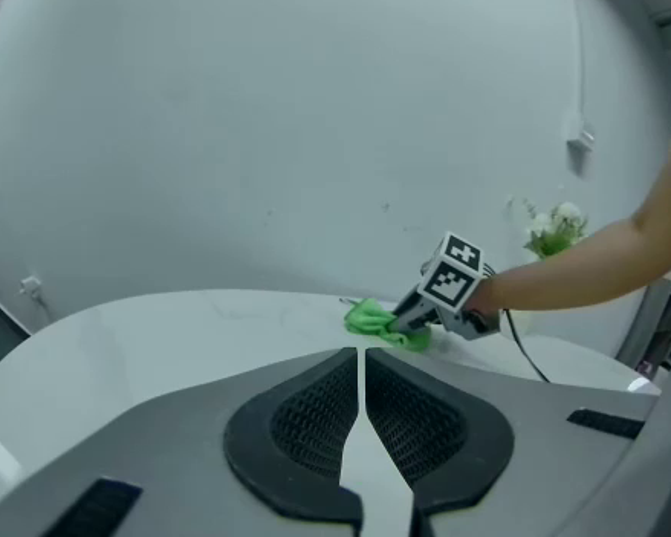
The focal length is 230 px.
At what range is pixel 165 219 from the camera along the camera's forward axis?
479 millimetres

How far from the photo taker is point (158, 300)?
1.136 feet

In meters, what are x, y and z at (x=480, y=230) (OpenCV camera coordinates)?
(0.360, -0.088, 0.502)

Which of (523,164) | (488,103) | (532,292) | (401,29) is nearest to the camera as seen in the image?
(532,292)

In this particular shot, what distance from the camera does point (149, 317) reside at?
303 millimetres

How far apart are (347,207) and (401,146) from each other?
0.18 meters

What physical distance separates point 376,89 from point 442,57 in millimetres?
190

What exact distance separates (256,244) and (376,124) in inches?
14.63

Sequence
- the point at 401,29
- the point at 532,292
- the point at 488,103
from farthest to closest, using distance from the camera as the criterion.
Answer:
the point at 488,103, the point at 401,29, the point at 532,292

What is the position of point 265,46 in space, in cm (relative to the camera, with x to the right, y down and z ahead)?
(-16.5, -47.0, 35.6)

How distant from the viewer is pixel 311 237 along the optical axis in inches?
19.75

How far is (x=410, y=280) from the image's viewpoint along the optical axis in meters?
0.54

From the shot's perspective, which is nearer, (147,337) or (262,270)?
(147,337)

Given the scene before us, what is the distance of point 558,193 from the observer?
1.541 ft

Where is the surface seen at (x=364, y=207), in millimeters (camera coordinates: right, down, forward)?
(62, -132, 481)

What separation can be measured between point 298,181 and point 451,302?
370 millimetres

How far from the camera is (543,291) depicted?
0.780ft

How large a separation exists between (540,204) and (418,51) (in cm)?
51.5

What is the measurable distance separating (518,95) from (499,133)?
0.454 feet

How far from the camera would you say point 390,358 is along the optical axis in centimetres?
9.9

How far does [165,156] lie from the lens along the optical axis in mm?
432

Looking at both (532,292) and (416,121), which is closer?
(532,292)
